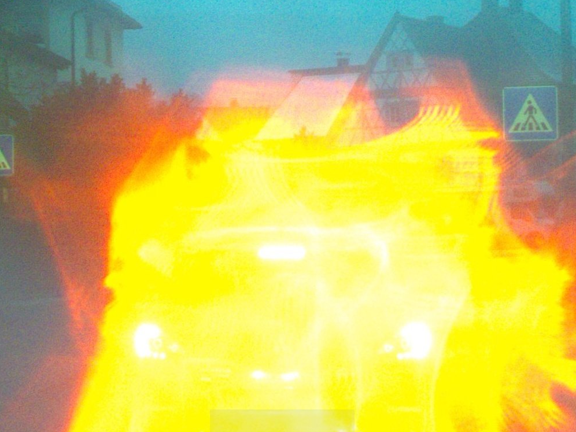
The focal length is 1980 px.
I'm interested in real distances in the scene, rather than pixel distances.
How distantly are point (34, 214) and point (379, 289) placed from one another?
27.5m

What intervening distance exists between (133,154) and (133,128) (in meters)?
0.47

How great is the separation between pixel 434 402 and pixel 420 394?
8cm

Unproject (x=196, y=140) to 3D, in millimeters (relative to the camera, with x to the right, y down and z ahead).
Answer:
(-2118, -1736, 45910)

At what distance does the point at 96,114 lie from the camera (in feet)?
147

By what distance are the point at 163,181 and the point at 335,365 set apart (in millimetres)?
35427

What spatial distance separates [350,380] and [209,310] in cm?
75

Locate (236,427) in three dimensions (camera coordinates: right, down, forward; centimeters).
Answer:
(-24, 99, 933)

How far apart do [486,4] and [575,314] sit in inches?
173

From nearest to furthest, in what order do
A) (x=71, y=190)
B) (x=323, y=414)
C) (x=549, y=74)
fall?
1. (x=323, y=414)
2. (x=549, y=74)
3. (x=71, y=190)

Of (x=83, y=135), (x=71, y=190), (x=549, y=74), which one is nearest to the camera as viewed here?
(x=549, y=74)

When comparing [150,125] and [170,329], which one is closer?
[170,329]

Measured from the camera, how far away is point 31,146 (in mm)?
36288

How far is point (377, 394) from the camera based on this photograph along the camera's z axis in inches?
370

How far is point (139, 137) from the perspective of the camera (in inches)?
1763

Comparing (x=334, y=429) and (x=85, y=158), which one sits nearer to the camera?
(x=334, y=429)

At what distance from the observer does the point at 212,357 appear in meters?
9.45

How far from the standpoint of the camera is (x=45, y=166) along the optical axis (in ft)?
119

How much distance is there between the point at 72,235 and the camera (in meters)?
44.1

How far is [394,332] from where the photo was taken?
9.51m

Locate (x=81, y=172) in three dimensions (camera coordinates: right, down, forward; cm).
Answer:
(-381, -79, 3651)

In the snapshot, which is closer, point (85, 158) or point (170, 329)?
point (170, 329)

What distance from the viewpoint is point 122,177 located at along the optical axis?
1734 inches
